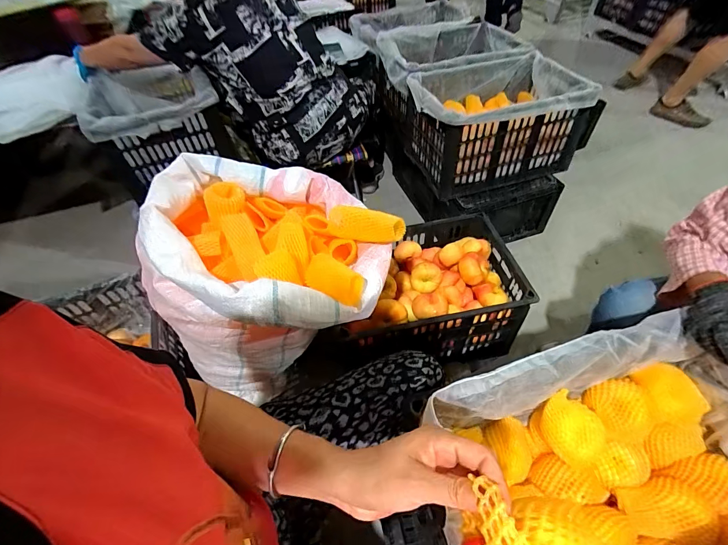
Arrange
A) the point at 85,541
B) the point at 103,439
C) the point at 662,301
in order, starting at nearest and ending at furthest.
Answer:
1. the point at 85,541
2. the point at 103,439
3. the point at 662,301

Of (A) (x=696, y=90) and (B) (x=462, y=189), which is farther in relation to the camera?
(A) (x=696, y=90)

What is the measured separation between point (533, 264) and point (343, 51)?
1.184 metres

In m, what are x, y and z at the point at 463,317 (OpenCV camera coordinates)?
(0.243, 0.110, 0.852)

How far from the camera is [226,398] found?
365 mm

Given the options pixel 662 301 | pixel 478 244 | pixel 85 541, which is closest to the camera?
pixel 85 541

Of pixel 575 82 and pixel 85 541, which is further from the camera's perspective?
pixel 575 82

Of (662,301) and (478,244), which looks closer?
(662,301)

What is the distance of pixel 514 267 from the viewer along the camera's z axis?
939mm

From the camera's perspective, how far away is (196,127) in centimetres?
102.2

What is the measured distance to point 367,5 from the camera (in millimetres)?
2372

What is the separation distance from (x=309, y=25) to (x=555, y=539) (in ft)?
3.955

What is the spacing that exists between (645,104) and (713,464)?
226.6 cm

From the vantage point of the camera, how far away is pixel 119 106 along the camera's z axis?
1190 millimetres

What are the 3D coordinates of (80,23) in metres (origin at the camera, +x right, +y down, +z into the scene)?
(-1.069, -0.937, 1.309)

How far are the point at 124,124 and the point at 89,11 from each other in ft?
3.331

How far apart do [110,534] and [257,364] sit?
0.614 meters

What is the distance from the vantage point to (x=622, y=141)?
1.724 m

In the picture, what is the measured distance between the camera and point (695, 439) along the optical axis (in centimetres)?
54.6

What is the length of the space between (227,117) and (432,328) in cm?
121.9

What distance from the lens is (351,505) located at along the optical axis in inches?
10.49

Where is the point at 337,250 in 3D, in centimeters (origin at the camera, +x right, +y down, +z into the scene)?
(-4.9, -4.2, 65.0)

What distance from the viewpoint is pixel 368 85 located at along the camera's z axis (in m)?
1.454
